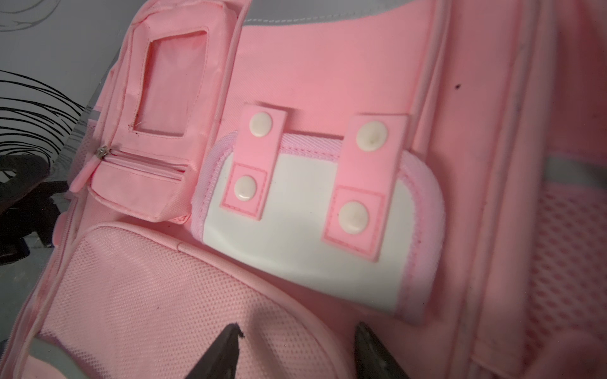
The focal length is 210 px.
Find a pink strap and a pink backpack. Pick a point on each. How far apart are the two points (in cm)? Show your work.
Pink strap: pixel (371, 147), depth ≈ 9.1 cm
Pink backpack: pixel (338, 165), depth ≈ 9.7 cm
Difference in the image plane ≈ 1.5 cm
Depth difference = 9.7 − 9.1 = 0.6 cm
Distance = √(difference in the image plane² + depth difference²) = √(1.5² + 0.6²) = 1.6 cm
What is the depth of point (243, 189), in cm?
11.2
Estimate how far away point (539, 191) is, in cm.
6.9
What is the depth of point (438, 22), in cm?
9.1
